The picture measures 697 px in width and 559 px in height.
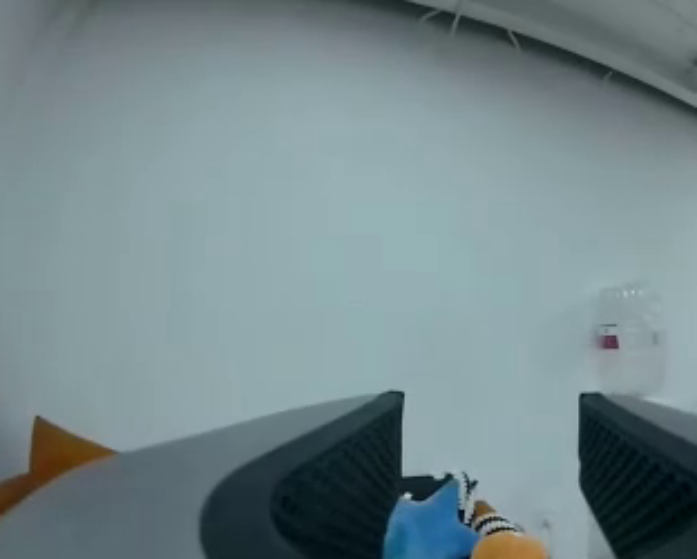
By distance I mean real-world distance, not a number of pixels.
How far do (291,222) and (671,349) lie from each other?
1.843 m

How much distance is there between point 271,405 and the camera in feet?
3.815

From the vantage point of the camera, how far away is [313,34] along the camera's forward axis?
54.71 inches

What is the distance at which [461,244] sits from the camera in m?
1.240

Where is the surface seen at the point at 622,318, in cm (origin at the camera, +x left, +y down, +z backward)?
(-101.0, 18.7, -99.6)

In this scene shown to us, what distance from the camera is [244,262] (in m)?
1.235

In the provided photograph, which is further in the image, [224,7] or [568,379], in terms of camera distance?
[224,7]

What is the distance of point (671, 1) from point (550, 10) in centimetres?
71.0

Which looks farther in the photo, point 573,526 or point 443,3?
point 443,3

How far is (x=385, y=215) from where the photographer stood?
4.131 ft

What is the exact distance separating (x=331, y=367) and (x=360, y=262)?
0.371 meters

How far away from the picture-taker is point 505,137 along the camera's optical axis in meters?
1.315

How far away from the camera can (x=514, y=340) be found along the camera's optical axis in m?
1.180

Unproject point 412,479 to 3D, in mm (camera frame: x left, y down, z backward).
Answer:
(-171, 691, -1098)

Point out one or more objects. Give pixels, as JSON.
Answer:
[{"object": "blue star", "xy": [421, 533]}]

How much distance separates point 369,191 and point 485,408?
921mm

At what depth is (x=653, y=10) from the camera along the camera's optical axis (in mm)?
942
